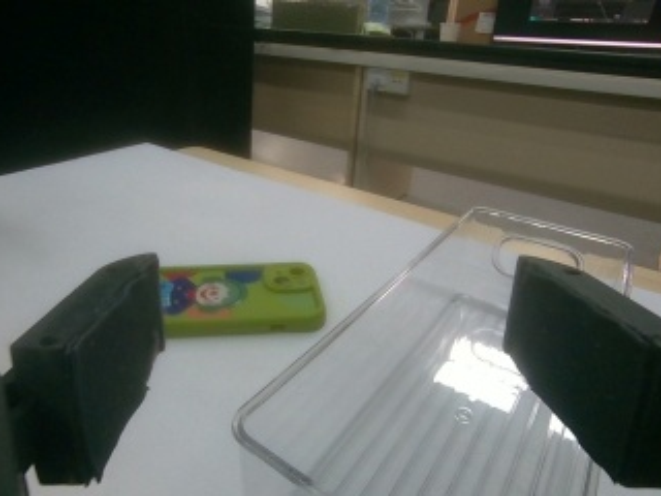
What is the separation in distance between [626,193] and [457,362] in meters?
1.486

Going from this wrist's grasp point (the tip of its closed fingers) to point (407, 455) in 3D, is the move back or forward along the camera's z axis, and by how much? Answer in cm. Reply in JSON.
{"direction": "forward", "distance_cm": 10.9}

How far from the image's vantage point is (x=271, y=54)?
1.940m

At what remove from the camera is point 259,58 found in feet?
6.529

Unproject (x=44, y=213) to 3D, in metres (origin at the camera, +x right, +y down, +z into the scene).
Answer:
(-0.299, -0.036, 0.444)

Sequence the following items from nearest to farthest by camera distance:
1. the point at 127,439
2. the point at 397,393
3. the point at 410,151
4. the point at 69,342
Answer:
the point at 69,342
the point at 127,439
the point at 397,393
the point at 410,151

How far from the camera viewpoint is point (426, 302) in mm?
295

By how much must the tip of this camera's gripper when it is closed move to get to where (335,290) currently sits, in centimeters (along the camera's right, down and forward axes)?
(0.4, 2.5, 24.5)

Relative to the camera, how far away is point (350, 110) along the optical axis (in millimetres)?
1851

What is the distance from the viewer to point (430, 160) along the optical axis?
1.766m

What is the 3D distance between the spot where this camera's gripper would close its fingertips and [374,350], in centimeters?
13.1

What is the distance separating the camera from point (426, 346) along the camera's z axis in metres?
0.300

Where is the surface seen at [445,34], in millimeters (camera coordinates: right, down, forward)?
(445, -838, 1795)

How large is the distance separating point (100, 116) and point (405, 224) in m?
1.162

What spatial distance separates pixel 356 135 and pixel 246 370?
5.544ft

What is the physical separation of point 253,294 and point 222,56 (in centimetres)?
137.4

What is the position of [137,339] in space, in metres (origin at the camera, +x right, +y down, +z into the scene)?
(-0.034, 0.016, 0.077)

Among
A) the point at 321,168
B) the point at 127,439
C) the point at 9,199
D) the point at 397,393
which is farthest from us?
the point at 321,168

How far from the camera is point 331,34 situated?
4.087 ft

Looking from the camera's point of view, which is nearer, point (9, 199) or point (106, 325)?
point (106, 325)

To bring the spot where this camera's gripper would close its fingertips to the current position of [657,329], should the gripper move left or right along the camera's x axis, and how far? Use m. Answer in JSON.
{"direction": "right", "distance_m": 0.051}

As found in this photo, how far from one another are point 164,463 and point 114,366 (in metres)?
0.170

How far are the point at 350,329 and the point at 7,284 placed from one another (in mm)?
293

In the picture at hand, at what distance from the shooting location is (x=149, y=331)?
83 millimetres

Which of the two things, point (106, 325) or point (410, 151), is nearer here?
point (106, 325)

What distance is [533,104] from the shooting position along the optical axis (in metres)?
1.514

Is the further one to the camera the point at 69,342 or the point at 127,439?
the point at 127,439
